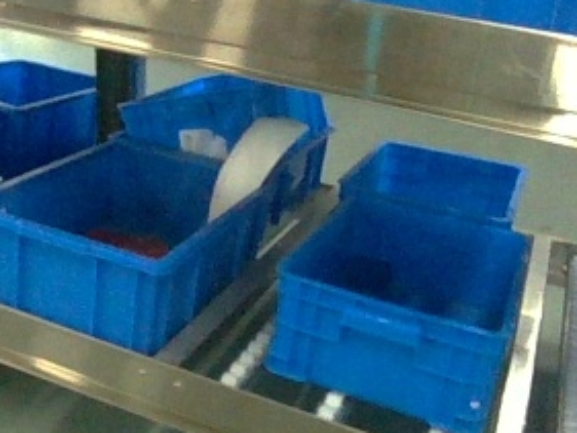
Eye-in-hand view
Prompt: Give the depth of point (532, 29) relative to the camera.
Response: 80 centimeters

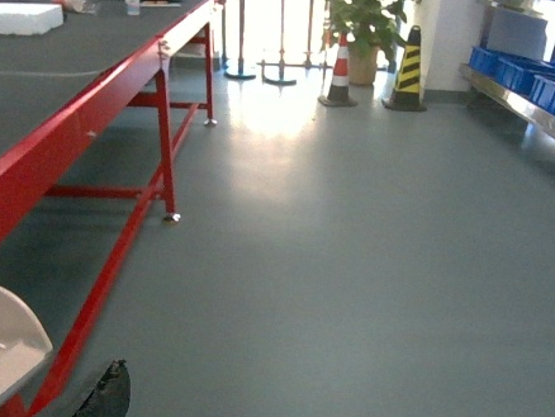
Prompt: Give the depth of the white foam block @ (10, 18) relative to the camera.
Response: 177 centimeters

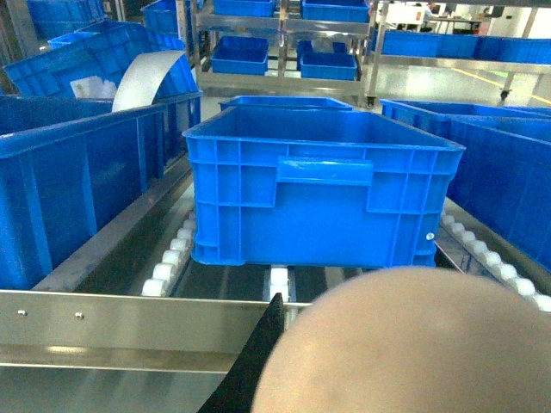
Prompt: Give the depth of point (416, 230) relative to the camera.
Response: 40 centimeters

